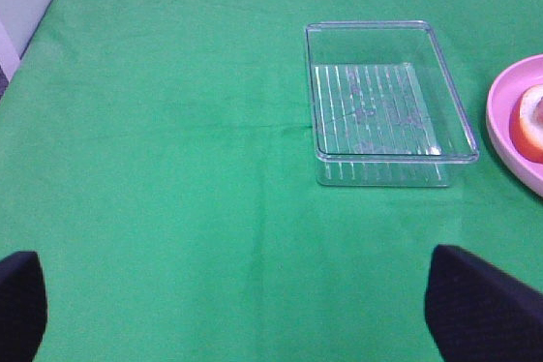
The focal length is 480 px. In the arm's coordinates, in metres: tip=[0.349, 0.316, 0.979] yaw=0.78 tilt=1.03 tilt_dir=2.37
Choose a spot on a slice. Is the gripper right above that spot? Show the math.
Slice: at (528, 118)
Spot straight below the gripper: below the image
Offset right in the image ≈ 0.274 m
Offset up in the image ≈ 0.259 m
Image right, in the arm's axes = (cos(yaw), sin(yaw)) = (cos(0.78), sin(0.78)) = (0.711, 0.703)
Image up, in the arm's axes = (-sin(yaw), cos(yaw)) = (-0.703, 0.711)
Move = offset right * image right + offset up * image up = 0.274 * (0.711, 0.703) + 0.259 * (-0.703, 0.711) = (0.013, 0.377) m
New position = tip + move = (0.349, 0.316) + (0.013, 0.377) = (0.362, 0.693) m
Distance to move = sqrt(0.013^2 + 0.377^2) = 0.377 m
Lined up (within 0.02 m)? 0.377 >= 0.02, so no
